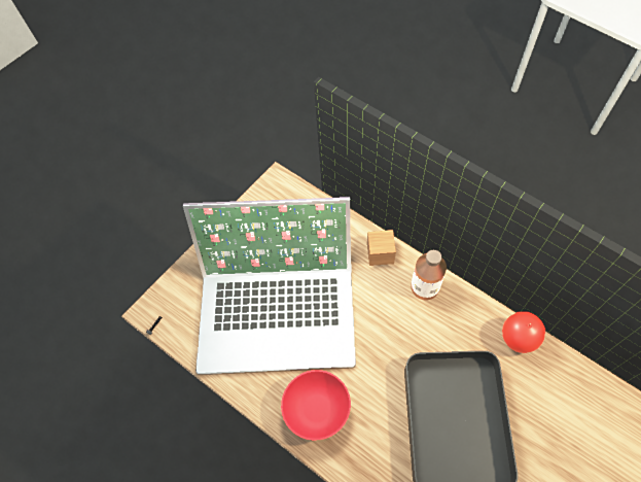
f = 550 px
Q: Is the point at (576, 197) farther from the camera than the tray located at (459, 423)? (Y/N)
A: Y
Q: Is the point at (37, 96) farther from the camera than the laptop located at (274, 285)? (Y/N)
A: Y
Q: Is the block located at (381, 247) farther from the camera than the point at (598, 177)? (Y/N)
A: N
